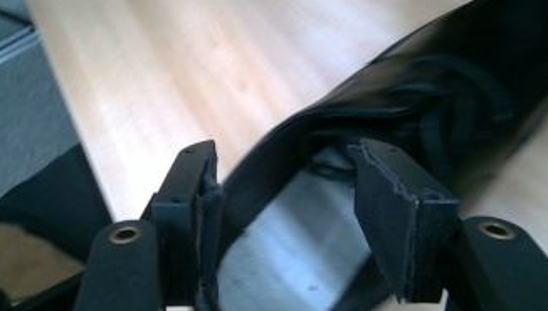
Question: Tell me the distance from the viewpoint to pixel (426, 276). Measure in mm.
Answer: Pixel (426, 276) sits about 75 millimetres away.

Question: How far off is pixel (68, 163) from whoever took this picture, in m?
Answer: Its depth is about 0.359 metres.

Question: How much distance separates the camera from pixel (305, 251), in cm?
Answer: Approximately 22.3 centimetres.

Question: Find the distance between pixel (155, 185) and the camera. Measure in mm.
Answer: Close to 253 millimetres.

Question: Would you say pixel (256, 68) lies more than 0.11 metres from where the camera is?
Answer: Yes.

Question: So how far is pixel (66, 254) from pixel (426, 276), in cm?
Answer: My estimate is 31.3 centimetres.

